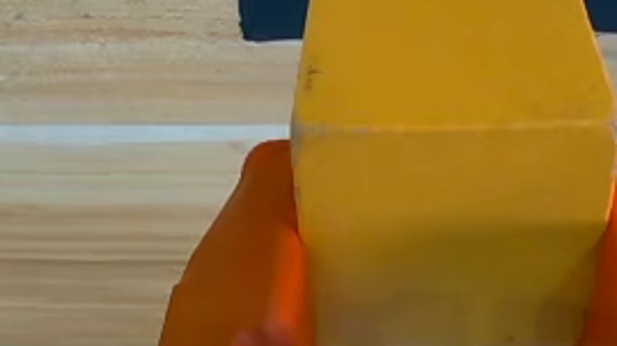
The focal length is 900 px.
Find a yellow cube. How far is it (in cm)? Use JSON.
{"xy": [457, 106], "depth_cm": 11.1}
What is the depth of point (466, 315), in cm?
12.6
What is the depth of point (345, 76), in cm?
11.5
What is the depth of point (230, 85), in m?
0.24
